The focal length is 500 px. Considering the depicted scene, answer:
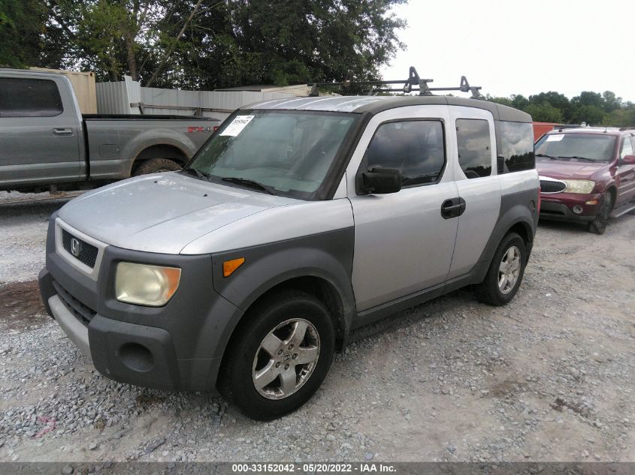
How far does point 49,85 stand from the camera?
7070 millimetres

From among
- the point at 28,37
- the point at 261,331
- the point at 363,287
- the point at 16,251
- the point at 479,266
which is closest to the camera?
the point at 261,331

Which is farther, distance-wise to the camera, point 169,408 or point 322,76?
point 322,76

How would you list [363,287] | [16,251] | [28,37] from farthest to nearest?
[28,37] > [16,251] > [363,287]

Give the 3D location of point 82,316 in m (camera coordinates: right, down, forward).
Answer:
(-1.28, 0.43, 2.74)

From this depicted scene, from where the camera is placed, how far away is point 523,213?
4660 mm

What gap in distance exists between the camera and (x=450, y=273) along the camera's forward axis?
406 cm

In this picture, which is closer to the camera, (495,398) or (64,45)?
(495,398)

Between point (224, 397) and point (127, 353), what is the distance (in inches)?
22.5

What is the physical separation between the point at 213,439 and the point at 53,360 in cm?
141

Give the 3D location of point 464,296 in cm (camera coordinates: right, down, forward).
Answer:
(148, 60, 506)

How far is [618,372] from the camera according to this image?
3723 mm

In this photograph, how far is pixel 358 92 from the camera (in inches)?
226

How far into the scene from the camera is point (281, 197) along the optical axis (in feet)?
9.97

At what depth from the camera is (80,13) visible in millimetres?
15680

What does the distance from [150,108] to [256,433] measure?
15.6 meters

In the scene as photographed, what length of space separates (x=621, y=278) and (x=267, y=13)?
17.2m

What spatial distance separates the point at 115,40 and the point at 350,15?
9.21 metres

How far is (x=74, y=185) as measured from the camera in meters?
7.42

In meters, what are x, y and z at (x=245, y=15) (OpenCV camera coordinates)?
(-2.85, -8.78, 19.83)

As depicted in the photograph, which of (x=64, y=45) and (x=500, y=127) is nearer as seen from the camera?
(x=500, y=127)

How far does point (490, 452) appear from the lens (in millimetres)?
2787

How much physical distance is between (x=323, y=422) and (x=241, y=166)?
5.89 ft
